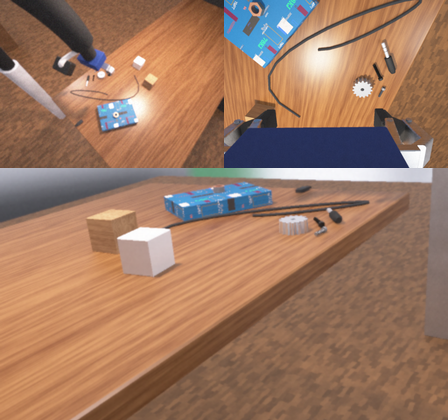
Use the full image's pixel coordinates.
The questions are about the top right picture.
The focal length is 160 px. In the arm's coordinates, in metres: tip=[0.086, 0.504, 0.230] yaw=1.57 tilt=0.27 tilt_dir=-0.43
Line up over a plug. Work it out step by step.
Plug: pixel (388, 59)
Where the gripper would land: (341, 52)
Offset right in the picture ≈ 0.087 m
Offset up in the picture ≈ -0.008 m
Picture right, in the arm's axes = (cos(yaw), sin(yaw)) = (cos(1.57), sin(1.57)) = (0.001, 1.000)
Picture up, in the arm's axes = (-sin(yaw), cos(yaw)) = (-1.000, 0.001)
Move = offset right × picture right + offset up × picture up = 0.087 × (0.001, 1.000) + (-0.008) × (-1.000, 0.001) = (0.008, 0.087) m
Target = tip + move = (0.086, 0.504) + (0.008, 0.087) = (0.094, 0.591) m
Length of the move = √(0.008² + 0.087²) = 0.087 m
Lined up before moving (within 0.02 m)? 0.087 ≥ 0.02, so no
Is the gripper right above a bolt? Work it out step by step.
Bolt: pixel (377, 72)
Where the gripper would land: (341, 52)
Offset right in the picture ≈ 0.072 m
Offset up in the picture ≈ -0.037 m
Picture right, in the arm's axes = (cos(yaw), sin(yaw)) = (cos(1.57), sin(1.57)) = (0.001, 1.000)
Picture up, in the arm's axes = (-sin(yaw), cos(yaw)) = (-1.000, 0.001)
Move = offset right × picture right + offset up × picture up = 0.072 × (0.001, 1.000) + (-0.037) × (-1.000, 0.001) = (0.037, 0.072) m
Target = tip + move = (0.086, 0.504) + (0.037, 0.072) = (0.123, 0.576) m
Length of the move = √(0.037² + 0.072²) = 0.081 m
Lined up (within 0.02 m)? 0.081 ≥ 0.02, so no
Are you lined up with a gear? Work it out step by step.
Gear: pixel (362, 87)
Where the gripper would land: (341, 52)
Offset right in the picture ≈ 0.044 m
Offset up in the picture ≈ -0.065 m
Picture right, in the arm's axes = (cos(yaw), sin(yaw)) = (cos(1.57), sin(1.57)) = (0.001, 1.000)
Picture up, in the arm's axes = (-sin(yaw), cos(yaw)) = (-1.000, 0.001)
Move = offset right × picture right + offset up × picture up = 0.044 × (0.001, 1.000) + (-0.065) × (-1.000, 0.001) = (0.065, 0.044) m
Target = tip + move = (0.086, 0.504) + (0.065, 0.044) = (0.151, 0.548) m
Length of the move = √(0.065² + 0.044²) = 0.078 m
Lined up (within 0.02 m)? 0.078 ≥ 0.02, so no
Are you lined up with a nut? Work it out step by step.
Nut: pixel (253, 9)
Where the gripper would land: (341, 52)
Offset right in the picture ≈ -0.137 m
Offset up in the picture ≈ 0.076 m
Picture right, in the arm's axes = (cos(yaw), sin(yaw)) = (cos(1.57), sin(1.57)) = (0.001, 1.000)
Picture up, in the arm's axes = (-sin(yaw), cos(yaw)) = (-1.000, 0.001)
Move = offset right × picture right + offset up × picture up = -0.137 × (0.001, 1.000) + 0.076 × (-1.000, 0.001) = (-0.076, -0.137) m
Target = tip + move = (0.086, 0.504) + (-0.076, -0.137) = (0.010, 0.367) m
Length of the move = √((-0.076)² + (-0.137)²) = 0.157 m
Lined up (within 0.02 m)? 0.157 ≥ 0.02, so no
